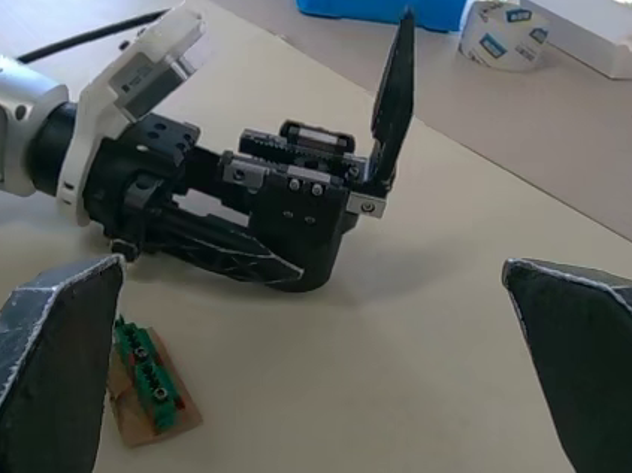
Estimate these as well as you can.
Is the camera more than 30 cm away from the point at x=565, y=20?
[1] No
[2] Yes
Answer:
[2]
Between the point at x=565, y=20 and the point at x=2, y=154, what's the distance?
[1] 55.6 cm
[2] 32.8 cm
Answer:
[1]
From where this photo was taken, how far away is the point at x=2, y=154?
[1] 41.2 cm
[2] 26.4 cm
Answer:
[2]
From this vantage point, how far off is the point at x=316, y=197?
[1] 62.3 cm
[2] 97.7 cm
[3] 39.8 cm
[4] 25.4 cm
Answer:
[4]
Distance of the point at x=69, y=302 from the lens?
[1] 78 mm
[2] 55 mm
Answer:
[1]
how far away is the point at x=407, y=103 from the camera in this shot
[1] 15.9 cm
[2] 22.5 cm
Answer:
[2]
